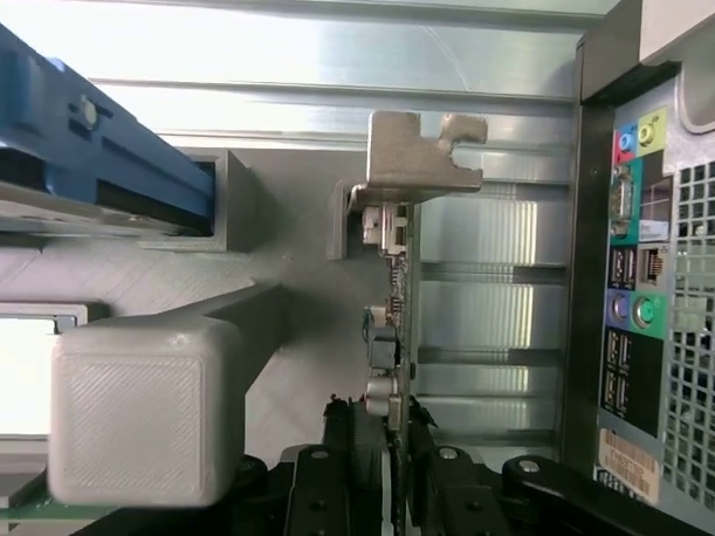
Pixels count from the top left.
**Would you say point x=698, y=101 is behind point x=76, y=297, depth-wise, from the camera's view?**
No

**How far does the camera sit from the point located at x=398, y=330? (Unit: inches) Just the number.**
5.2

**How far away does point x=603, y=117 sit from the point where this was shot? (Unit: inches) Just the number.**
7.9

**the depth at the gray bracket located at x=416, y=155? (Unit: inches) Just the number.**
4.0

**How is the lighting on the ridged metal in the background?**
Bright, with shiny reflections

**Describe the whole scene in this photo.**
A black gripper at the bottom of the view holds a circuit board with a metal bracket, seen edge-on. To the right is the rear panel of a computer with colored ports and a metal mesh, and to the left are a blue part and a light gray block-shaped part. Behind them are a gray surface and shiny ridged metal.

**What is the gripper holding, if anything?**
It is holding a thin circuit board with a metal bracket on its end.

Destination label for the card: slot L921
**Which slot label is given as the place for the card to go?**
L921

